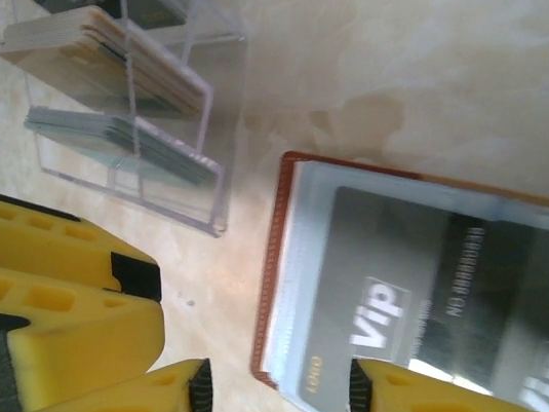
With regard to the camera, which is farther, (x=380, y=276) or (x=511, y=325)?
(x=380, y=276)

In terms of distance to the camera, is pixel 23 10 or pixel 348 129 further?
pixel 23 10

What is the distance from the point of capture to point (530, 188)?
0.116 metres

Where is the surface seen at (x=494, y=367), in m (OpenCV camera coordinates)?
(0.061, 0.045, 0.109)

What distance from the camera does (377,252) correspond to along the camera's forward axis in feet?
0.435

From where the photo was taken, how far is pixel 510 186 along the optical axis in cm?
12.0

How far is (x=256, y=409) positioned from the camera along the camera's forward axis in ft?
0.616

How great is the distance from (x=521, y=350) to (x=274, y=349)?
0.312ft

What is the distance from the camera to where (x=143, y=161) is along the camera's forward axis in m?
0.170

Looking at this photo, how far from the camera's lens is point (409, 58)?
0.139 meters

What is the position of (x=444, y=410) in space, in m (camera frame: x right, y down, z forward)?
(0.030, 0.036, 0.069)

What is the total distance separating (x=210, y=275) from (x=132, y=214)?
0.253 feet

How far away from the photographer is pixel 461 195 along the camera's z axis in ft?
0.380

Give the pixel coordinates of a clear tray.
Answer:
(208,129)

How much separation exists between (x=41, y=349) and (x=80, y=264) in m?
0.048

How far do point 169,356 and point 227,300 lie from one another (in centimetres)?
6.4

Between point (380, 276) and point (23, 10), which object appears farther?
point (23, 10)

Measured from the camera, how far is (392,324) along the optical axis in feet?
0.424
